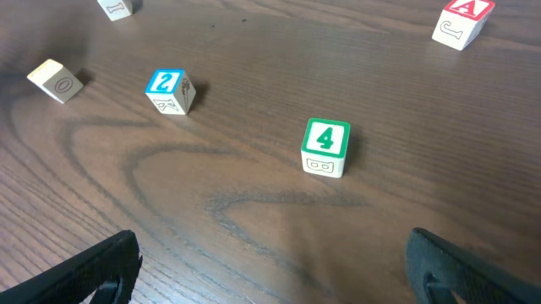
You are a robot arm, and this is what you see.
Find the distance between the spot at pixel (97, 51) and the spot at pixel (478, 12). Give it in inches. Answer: Around 16.0 inches.
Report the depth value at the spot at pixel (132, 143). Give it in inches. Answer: Around 10.0 inches.
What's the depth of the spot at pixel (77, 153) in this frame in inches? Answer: Around 10.2 inches.
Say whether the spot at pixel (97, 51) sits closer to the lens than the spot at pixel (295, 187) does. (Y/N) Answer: N.
